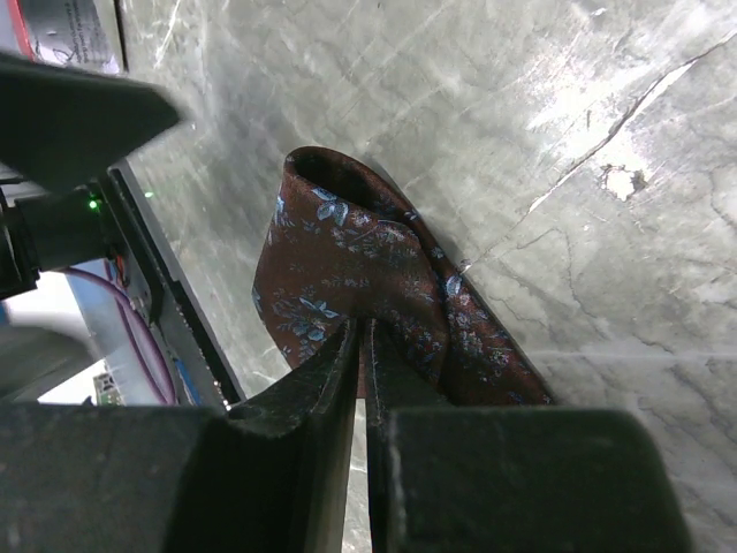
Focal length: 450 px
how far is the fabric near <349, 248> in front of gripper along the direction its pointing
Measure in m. 0.009
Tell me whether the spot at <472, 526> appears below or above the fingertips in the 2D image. below
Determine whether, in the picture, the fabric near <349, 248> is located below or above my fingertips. above
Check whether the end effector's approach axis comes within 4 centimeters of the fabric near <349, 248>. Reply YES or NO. YES
